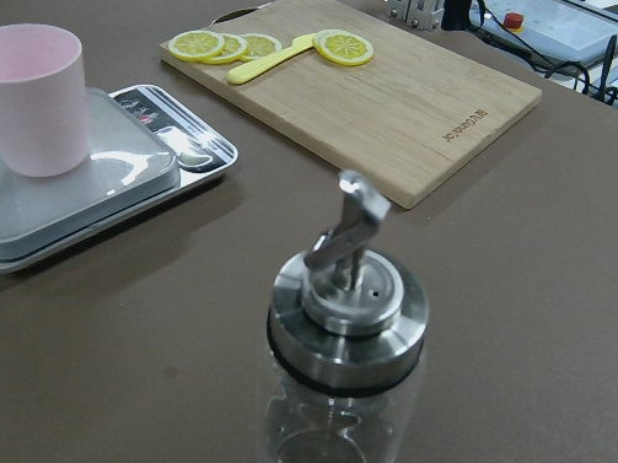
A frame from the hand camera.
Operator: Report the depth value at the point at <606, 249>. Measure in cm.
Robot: 44.4 cm
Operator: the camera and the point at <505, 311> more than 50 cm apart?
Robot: nope
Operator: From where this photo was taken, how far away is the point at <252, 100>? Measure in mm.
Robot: 532 mm
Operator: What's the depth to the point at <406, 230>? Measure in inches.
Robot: 17.5 in
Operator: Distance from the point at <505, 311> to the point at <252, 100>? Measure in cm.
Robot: 29.5 cm
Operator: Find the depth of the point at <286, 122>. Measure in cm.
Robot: 51.3 cm
